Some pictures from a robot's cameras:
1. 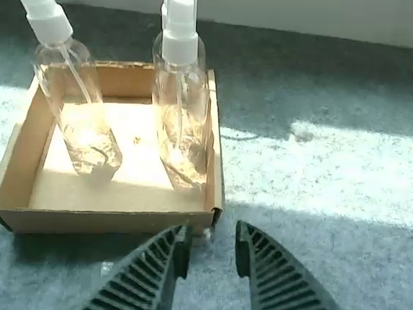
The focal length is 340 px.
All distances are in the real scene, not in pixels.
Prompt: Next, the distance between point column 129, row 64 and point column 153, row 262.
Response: Close to 25.9 cm.

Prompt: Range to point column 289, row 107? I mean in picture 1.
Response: It's roughly 33.9 cm from the lens.

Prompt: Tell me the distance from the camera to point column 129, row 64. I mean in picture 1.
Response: Looks like 32.6 cm.

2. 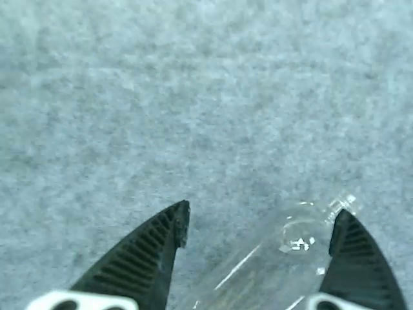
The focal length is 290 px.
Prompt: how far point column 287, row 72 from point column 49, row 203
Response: Best guess: 12.9 cm.

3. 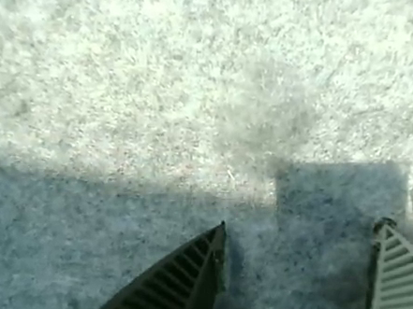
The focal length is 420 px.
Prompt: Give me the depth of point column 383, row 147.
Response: About 11.4 cm from the camera.

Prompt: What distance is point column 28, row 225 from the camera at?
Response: Somewhere near 13.3 cm.

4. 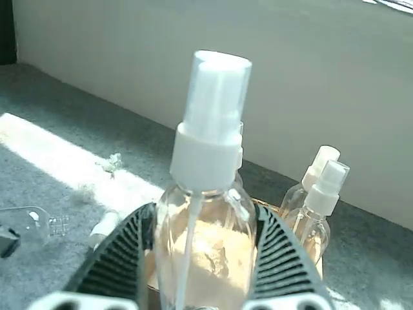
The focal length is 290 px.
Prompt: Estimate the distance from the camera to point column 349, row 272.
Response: I'd estimate 32.8 cm.

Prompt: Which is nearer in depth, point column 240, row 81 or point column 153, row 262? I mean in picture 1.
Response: Point column 153, row 262 is closest.

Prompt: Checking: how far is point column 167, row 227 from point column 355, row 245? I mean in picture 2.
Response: Somewhere around 6.4 cm.

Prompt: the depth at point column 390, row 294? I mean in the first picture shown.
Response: About 23.9 cm.

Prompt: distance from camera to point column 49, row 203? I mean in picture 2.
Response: Point column 49, row 203 sits about 14.3 cm away.

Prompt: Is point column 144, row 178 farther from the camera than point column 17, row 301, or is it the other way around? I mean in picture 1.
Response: It's point column 144, row 178.

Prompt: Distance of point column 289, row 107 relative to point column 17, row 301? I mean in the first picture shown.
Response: About 27.2 cm, straight-line.

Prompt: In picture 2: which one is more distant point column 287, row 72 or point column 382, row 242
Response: Point column 382, row 242 sits farther back.

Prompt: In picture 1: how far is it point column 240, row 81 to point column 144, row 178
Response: Around 14.7 cm, point to point.

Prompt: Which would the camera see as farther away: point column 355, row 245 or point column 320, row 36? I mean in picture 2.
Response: My answer is point column 320, row 36.

